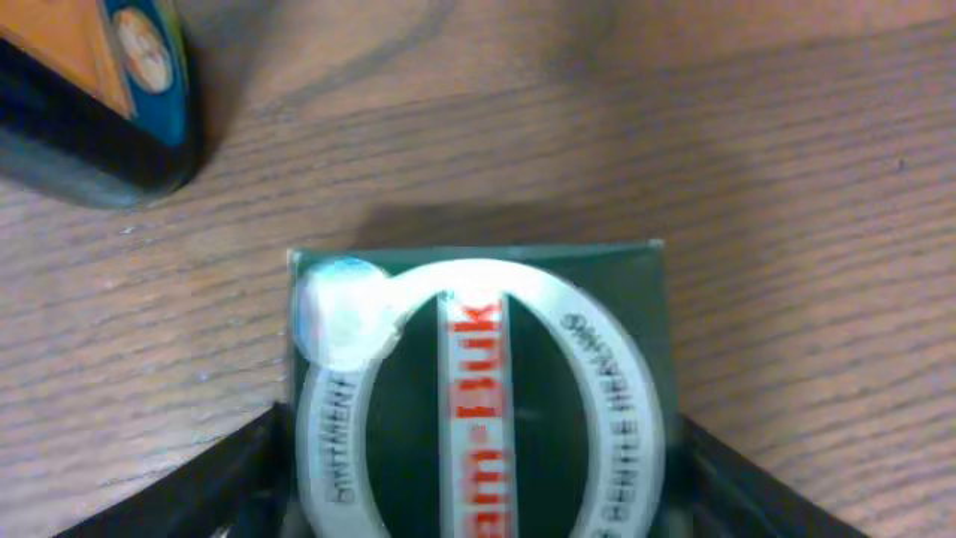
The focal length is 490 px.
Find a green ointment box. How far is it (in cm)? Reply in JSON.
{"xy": [486, 393], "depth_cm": 7.7}
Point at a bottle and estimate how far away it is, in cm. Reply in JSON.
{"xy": [100, 139], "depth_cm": 7.9}
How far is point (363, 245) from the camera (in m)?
0.105
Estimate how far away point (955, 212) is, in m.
0.107
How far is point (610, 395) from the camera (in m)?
0.077
